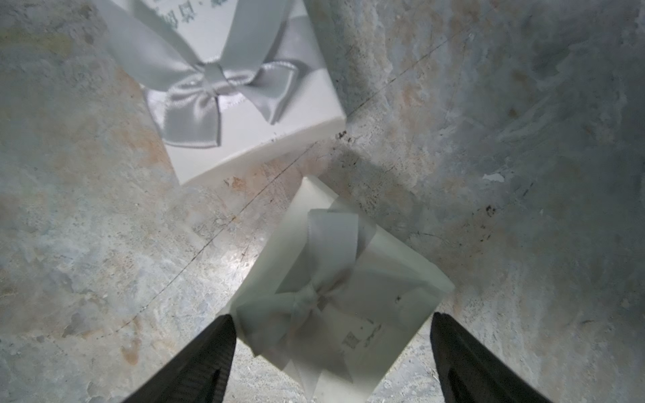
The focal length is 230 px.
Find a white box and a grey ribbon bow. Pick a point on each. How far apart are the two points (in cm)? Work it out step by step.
White box: pixel (366, 367), depth ≈ 9.2 cm
Grey ribbon bow: pixel (155, 56), depth ≈ 8.7 cm
Gap in the image plane ≈ 14.1 cm
Depth gap = 9.2 − 8.7 = 0.5 cm
Distance = √(gap in the image plane² + depth gap²) = √(14.1² + 0.5²) = 14.1 cm
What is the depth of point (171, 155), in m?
0.095
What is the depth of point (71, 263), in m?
0.137
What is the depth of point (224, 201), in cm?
13.0
